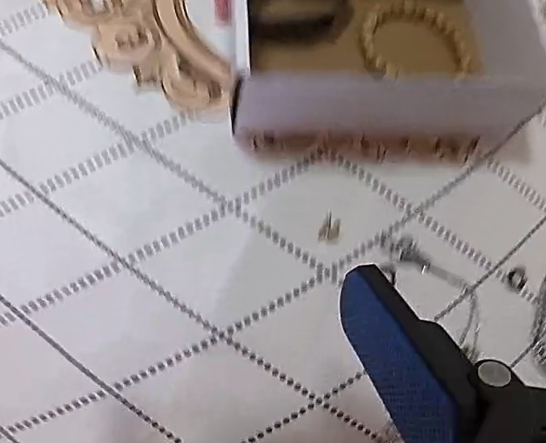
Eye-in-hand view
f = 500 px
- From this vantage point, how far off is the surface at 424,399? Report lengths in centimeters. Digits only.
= 8.6
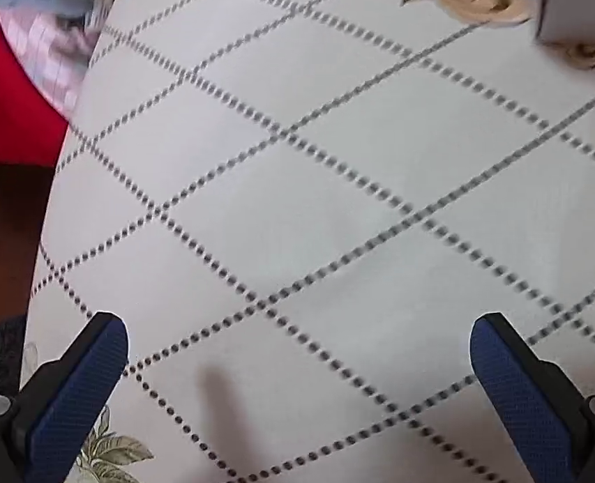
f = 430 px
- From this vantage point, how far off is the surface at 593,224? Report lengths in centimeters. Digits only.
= 12.5
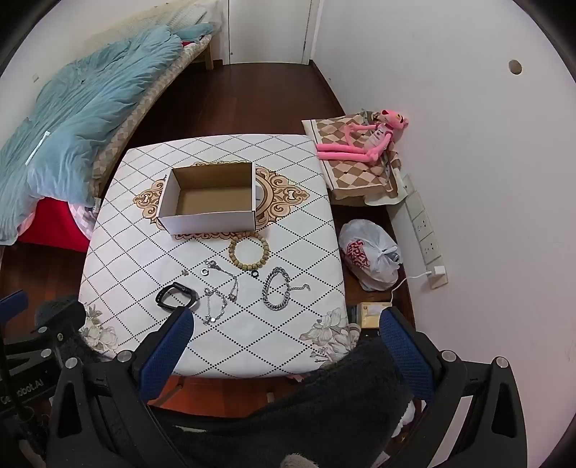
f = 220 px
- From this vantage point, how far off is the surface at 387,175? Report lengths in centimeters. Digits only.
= 83.8
